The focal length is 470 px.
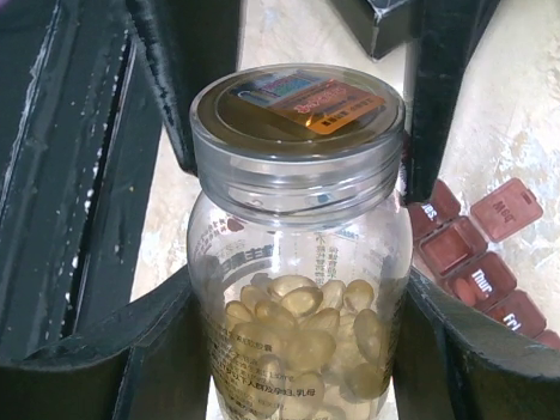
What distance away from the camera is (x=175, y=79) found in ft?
0.292

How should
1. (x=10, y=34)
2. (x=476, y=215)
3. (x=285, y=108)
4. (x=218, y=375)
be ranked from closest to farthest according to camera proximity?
1. (x=285, y=108)
2. (x=218, y=375)
3. (x=476, y=215)
4. (x=10, y=34)

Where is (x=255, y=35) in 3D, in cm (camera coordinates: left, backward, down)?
(1.9, -37.0, -13.7)

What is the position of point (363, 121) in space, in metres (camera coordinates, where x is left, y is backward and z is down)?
(-0.014, -0.081, -0.015)

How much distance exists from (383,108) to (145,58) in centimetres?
4.4

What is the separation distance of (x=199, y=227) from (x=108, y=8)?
1.158 ft

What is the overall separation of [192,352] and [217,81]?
58mm

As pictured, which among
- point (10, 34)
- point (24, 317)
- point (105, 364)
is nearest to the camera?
point (105, 364)

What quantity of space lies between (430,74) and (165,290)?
0.074 meters

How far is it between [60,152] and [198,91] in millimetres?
297

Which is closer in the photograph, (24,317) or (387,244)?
(387,244)

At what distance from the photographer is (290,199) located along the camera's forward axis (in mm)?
79

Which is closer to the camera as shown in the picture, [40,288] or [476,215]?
[476,215]

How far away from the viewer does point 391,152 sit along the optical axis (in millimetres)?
81

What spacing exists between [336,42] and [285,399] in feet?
1.023

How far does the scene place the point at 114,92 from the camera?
0.367m

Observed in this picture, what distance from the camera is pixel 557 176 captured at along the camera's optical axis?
0.319 meters

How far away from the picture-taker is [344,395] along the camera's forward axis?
0.108 meters

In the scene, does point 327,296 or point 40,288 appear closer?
point 327,296

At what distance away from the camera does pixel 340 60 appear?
358 mm

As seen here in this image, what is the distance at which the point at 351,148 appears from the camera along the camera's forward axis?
0.075m

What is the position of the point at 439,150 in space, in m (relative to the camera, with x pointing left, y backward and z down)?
(-0.029, -0.082, -0.011)

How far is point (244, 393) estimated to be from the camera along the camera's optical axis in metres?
0.109
